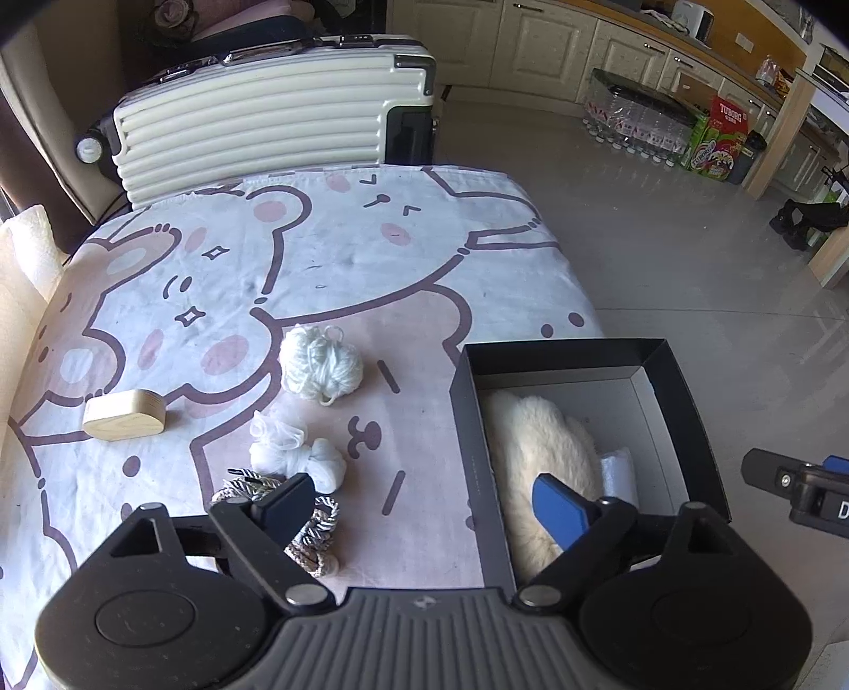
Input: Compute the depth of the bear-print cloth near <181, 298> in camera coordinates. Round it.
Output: Approx. 37 cm.
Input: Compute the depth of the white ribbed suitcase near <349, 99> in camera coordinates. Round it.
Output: Approx. 42 cm.
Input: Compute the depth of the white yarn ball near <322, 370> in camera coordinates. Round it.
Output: Approx. 30 cm.
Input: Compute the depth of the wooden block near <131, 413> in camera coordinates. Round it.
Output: Approx. 26 cm.
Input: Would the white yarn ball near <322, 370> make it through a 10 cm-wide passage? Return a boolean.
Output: True
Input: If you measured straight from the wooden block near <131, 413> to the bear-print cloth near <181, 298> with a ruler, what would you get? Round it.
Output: Approx. 17 cm.
